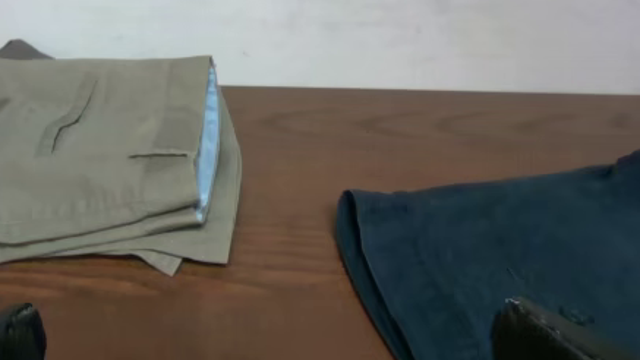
- What's the lateral misalignment of the navy fabric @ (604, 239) relative to the jaws?
- Something like 25.8 cm to the right.
- How far is the navy fabric beyond where the jaws currently end, along the gripper axis?
- Approx. 22.9 cm.
